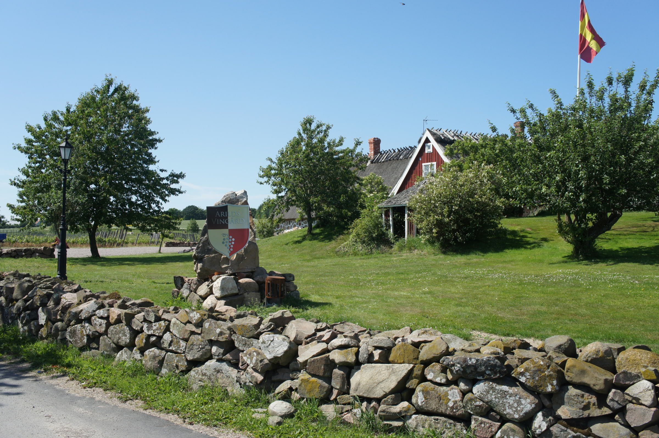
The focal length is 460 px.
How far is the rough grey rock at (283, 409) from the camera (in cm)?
539.5
